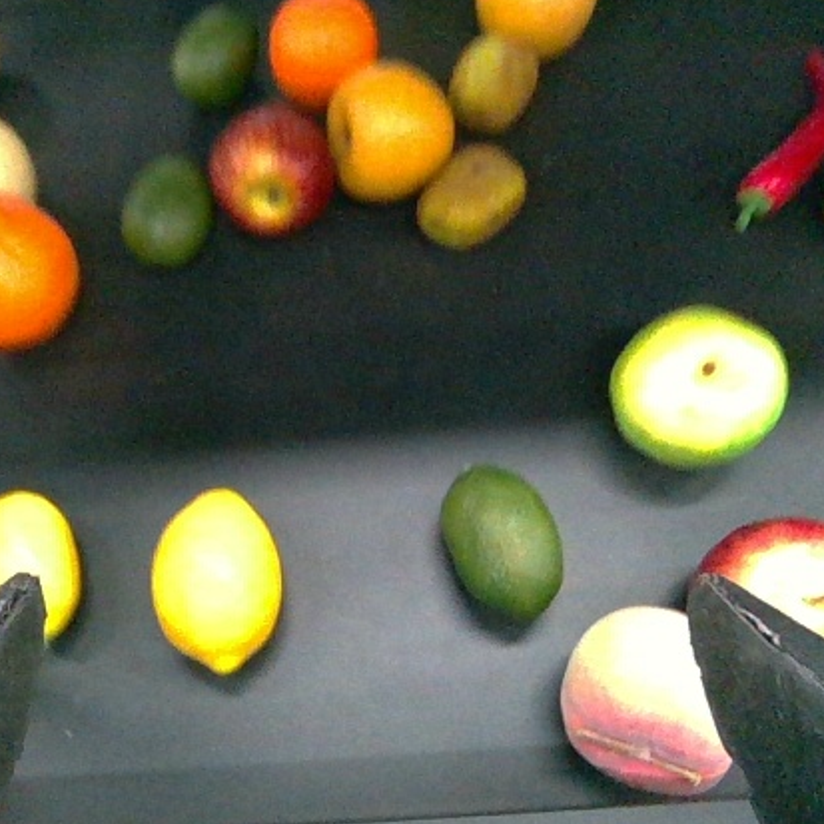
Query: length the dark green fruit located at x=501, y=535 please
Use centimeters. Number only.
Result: 8.4
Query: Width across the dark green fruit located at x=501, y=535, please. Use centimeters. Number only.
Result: 5.6
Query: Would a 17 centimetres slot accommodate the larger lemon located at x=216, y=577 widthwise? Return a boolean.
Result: True
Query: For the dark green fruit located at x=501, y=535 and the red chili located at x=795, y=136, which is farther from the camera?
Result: red chili
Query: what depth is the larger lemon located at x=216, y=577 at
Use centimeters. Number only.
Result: 38.7
